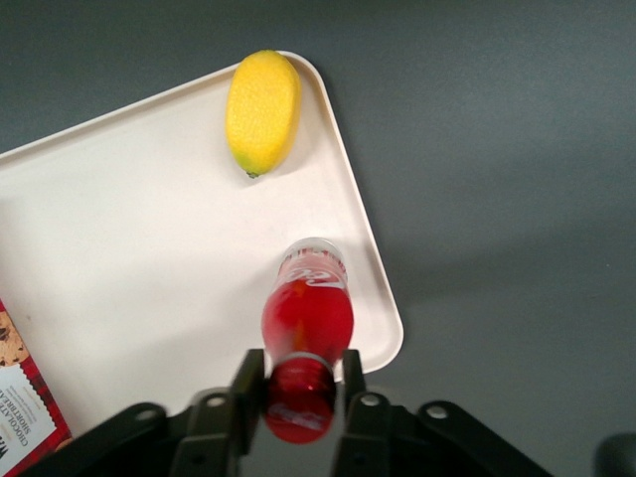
Input: Looking at this photo, what's the depth of the spot at (551,332)?
[A] 7.4 centimetres
[B] 68.7 centimetres
[C] 15.6 centimetres
[D] 32.7 centimetres
Output: D
Input: Looking at this photo, what's the depth of the oval yellow fruit at pixel (263,110)?
[A] 44.7 centimetres
[B] 25.2 centimetres
Output: B
Input: Looking at this photo, what's the depth of the spot at (508,334)?
[A] 62.6 centimetres
[B] 32.7 centimetres
[C] 119.8 centimetres
[D] 17.1 centimetres
Output: B
Input: Looking at this photo, what's the depth of the spot at (313,105)?
[A] 63.1 centimetres
[B] 13.6 centimetres
[C] 29.3 centimetres
Output: C
